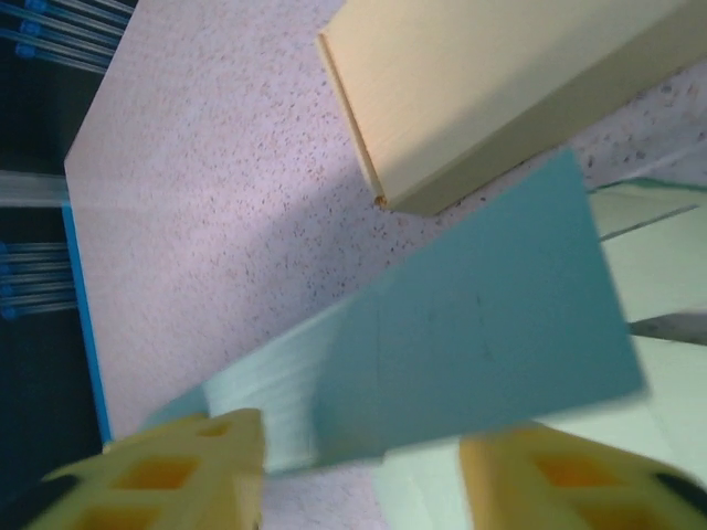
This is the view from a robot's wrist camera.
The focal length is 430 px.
I can touch the tan block at (497, 88) with my fingertips by moving 0.052 meters right, 0.061 meters up and 0.110 meters forward.
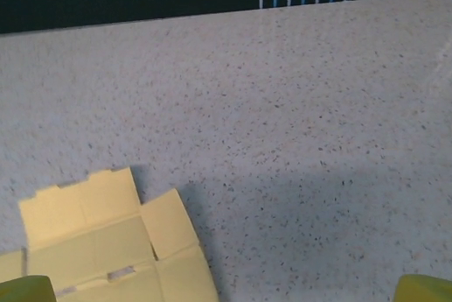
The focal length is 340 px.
I can touch the yellow blank at (113, 294) with my fingertips by moving 0.079 meters left, 0.124 meters down and 0.114 meters forward.
